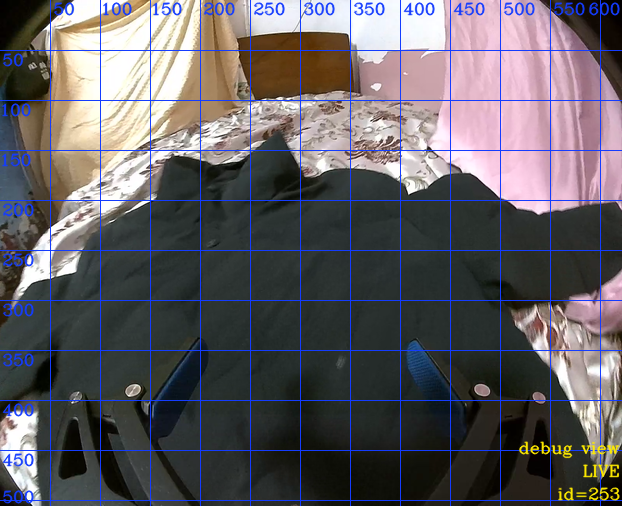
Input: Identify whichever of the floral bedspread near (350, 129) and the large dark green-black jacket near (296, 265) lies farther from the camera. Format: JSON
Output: {"answer": "floral bedspread"}
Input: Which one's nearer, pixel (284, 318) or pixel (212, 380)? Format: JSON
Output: {"answer": "pixel (212, 380)"}
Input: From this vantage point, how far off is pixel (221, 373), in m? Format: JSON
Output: {"answer_m": 0.169}
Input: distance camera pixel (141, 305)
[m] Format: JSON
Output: {"answer_m": 0.214}
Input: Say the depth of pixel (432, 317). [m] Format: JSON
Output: {"answer_m": 0.185}
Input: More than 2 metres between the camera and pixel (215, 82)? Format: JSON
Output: {"answer": false}
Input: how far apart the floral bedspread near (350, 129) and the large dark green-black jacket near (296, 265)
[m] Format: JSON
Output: {"answer_m": 0.619}
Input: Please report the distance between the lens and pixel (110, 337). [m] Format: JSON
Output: {"answer_m": 0.184}
